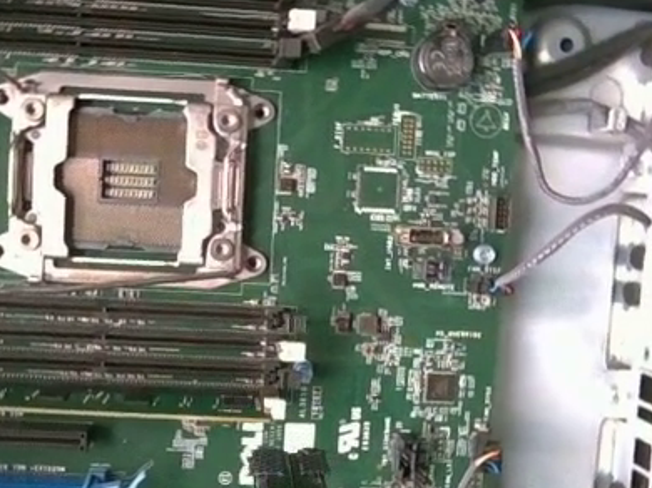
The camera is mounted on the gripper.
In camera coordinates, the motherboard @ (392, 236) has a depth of 253 millimeters.
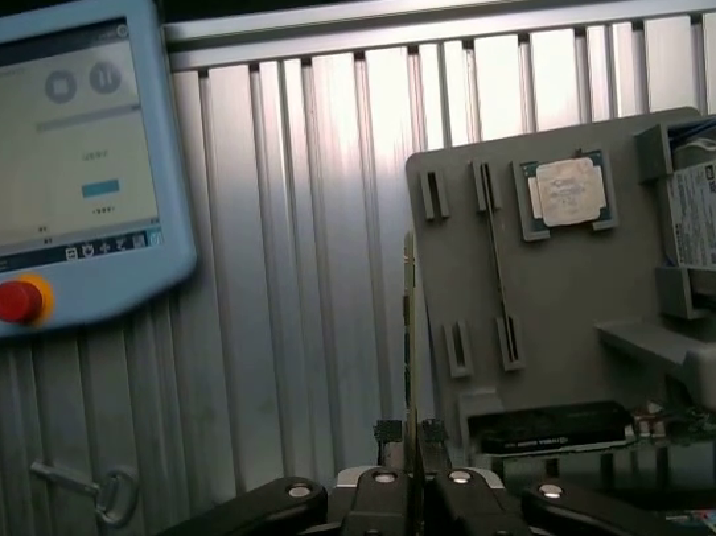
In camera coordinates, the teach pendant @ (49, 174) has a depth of 384 millimeters.
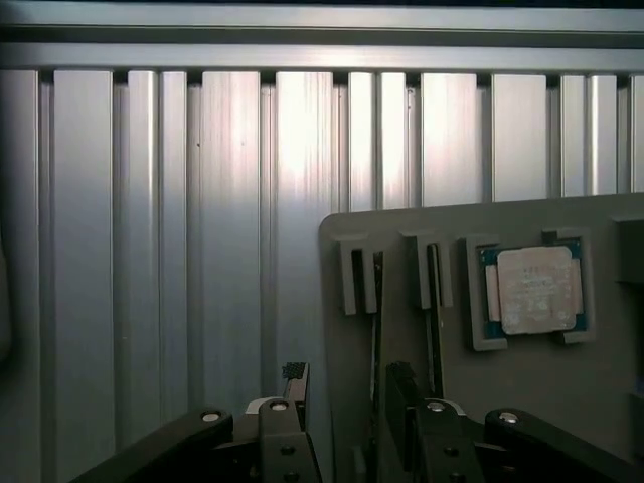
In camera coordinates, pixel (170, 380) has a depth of 213 millimeters.
